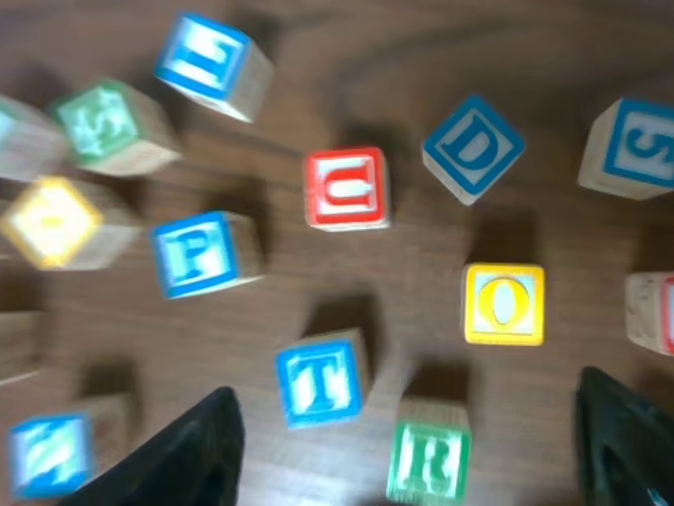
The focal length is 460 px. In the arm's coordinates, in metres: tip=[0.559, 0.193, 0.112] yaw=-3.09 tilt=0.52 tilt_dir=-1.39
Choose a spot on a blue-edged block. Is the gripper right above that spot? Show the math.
Blue-edged block: at (52, 457)
Going straight down, the gripper lands at: (415, 350)
Offset right in the image ≈ -0.150 m
Offset up in the image ≈ -0.043 m
Image right, in the arm's axes = (cos(yaw), sin(yaw)) = (cos(-3.09), sin(-3.09)) = (-0.999, -0.052)
Image up, in the arm's axes = (-sin(yaw), cos(yaw)) = (0.052, -0.999)
Move = offset right · image right + offset up · image up = -0.150 · (-0.999, -0.052) + (-0.043) · (0.052, -0.999) = (0.148, 0.051) m
Goal = tip + move = (0.559, 0.193) + (0.148, 0.051) = (0.707, 0.244) m
Distance to move = √(0.148² + 0.051²) = 0.157 m
Lined up (within 0.02 m)? 0.157 ≥ 0.02, so no
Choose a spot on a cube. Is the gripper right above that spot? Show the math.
Cube: at (473, 148)
Going straight down, the gripper lands at: (415, 350)
Offset right in the image ≈ 0.023 m
Offset up in the image ≈ 0.082 m
Image right, in the arm's axes = (cos(yaw), sin(yaw)) = (cos(-3.09), sin(-3.09)) = (-0.999, -0.052)
Image up, in the arm's axes = (-sin(yaw), cos(yaw)) = (0.052, -0.999)
Move = offset right · image right + offset up · image up = 0.023 · (-0.999, -0.052) + 0.082 · (0.052, -0.999) = (-0.019, -0.083) m
Goal = tip + move = (0.559, 0.193) + (-0.019, -0.083) = (0.540, 0.110) m
Distance to move = √((-0.019)² + (-0.083)²) = 0.085 m
Lined up (within 0.02 m)? 0.085 ≥ 0.02, so no
